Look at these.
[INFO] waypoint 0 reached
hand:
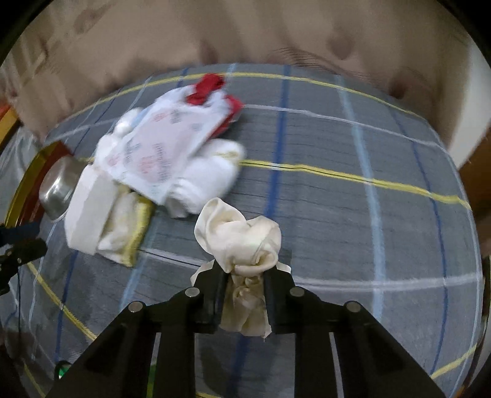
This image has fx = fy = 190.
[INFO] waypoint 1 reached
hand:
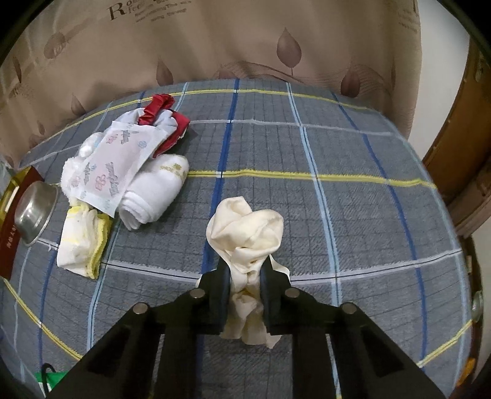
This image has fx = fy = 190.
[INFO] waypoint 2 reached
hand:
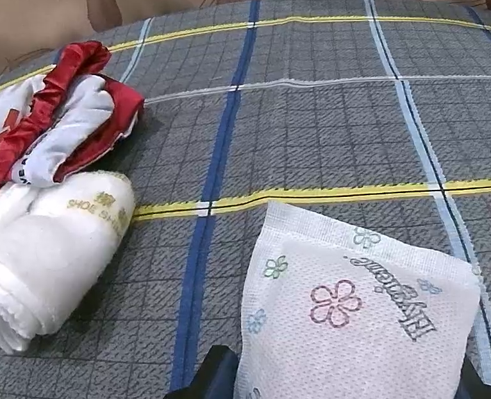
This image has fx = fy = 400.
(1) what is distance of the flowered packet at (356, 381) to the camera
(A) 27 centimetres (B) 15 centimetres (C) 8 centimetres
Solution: C
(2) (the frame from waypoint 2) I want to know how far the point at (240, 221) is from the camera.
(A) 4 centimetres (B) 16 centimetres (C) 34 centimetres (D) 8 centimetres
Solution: B
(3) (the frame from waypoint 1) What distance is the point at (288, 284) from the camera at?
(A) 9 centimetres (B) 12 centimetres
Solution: A
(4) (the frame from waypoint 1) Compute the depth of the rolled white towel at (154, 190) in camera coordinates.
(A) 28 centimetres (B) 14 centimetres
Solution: B
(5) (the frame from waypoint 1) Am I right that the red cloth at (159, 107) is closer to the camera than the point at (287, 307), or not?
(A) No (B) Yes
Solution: A
